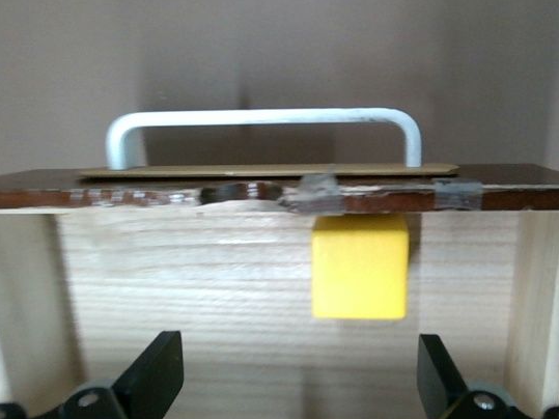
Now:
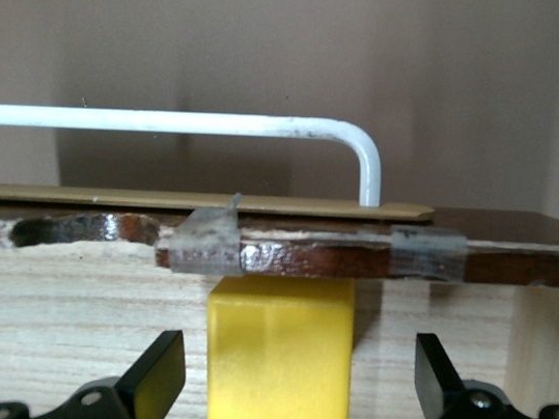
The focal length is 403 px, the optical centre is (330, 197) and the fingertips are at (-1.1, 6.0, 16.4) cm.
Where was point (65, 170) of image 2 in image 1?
[151, 151]
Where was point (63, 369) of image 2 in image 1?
[193, 296]
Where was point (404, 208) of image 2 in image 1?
[438, 167]
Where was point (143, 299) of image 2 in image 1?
[247, 243]
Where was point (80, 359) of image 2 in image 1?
[204, 289]
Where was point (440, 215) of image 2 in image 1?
[463, 169]
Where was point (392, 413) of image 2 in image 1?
[430, 315]
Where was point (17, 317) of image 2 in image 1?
[157, 261]
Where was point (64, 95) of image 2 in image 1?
[145, 90]
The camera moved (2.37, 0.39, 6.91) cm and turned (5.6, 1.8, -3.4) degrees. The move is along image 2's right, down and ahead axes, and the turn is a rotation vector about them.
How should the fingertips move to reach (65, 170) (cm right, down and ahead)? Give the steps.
Match in image 1: (151, 151)
Lens distortion: small
Corrected for the turn = (151, 151) rotated by (-5.6, -1.8, 3.4) degrees = (139, 179)
Parallax in x = 139 - 65 = 74 px
Pixels from centre = 139 - 330 = -191 px
Depth = (focal length * move right - pixels from centre * move ahead) / parallax = (403 * 2.37 - (-191) * 6.91) / 74 = (955.11 - (-1319.81)) / 74 = 2274.92 / 74 = 30.7 cm
Right of the camera: about -20.4 cm
Down from the camera: about -2.1 cm
From the fingertips = (right, down, depth) - fingertips = (-20.4, -2.1, 30.7) - (-1.1, 6.0, 16.4) = (-19.3, -8.1, 14.3) cm
Between the fingers? no
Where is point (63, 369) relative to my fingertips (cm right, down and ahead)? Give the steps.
Match in image 1: (193, 296)
Lens distortion: small
Corrected for the turn = (193, 296) rotated by (-5.6, -1.8, 3.4) degrees = (167, 331)
Parallax in x = 167 - 63 = 104 px
Pixels from centre = 167 - 330 = -163 px
Depth = (focal length * move right - pixels from centre * move ahead) / parallax = (403 * 2.37 - (-163) * 6.91) / 104 = (955.11 - (-1126.33)) / 104 = 2081.44 / 104 = 20.0 cm
Right of the camera: about -13.4 cm
Down from the camera: about 8.7 cm
From the fingertips = (right, down, depth) - fingertips = (-13.4, 8.7, 20.0) - (-1.1, 6.0, 16.4) = (-12.3, 2.7, 3.6) cm
Between the fingers? no
